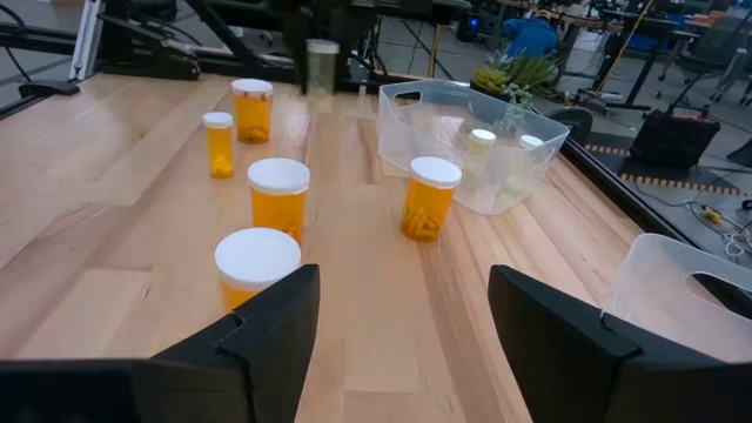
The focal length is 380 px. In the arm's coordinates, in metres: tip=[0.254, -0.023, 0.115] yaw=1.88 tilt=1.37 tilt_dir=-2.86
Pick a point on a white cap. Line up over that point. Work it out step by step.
White cap: at (277, 174)
Where the gripper would land: below the picture
Gap right in the picture: about -0.076 m
Gap up in the picture: about 0.176 m
Picture right, in the arm's axes = (cos(yaw), sin(yaw)) = (cos(1.88), sin(1.88)) = (-0.304, 0.953)
Picture up, in the arm's axes = (-sin(yaw), cos(yaw)) = (-0.953, -0.304)
Move = gap right * picture right + gap up * picture up = -0.076 * (-0.304, 0.953) + 0.176 * (-0.953, -0.304) = (-0.145, -0.126) m
New position = tip + move = (0.254, -0.023) + (-0.145, -0.126) = (0.109, -0.149) m
Distance to move = sqrt((-0.145)^2 + (-0.126)^2) = 0.192 m
Lined up already (within 0.02 m)? 0.192 >= 0.02, so no
